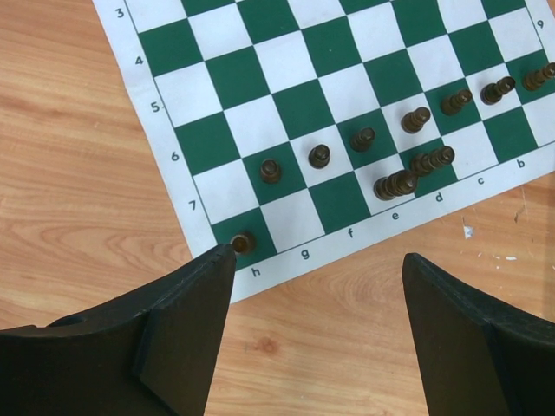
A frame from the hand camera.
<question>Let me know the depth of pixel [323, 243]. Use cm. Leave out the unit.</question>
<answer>27</answer>
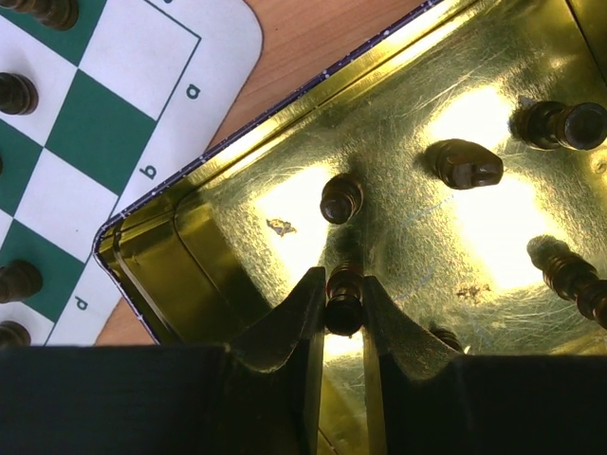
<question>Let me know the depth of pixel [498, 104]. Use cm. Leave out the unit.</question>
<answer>14</answer>
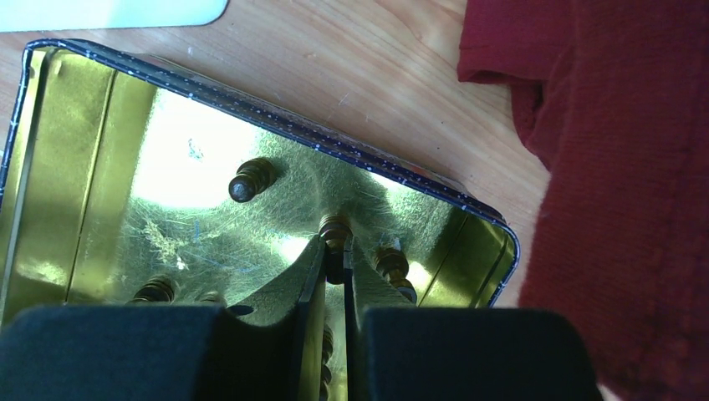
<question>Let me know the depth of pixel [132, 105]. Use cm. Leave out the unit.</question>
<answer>15</answer>
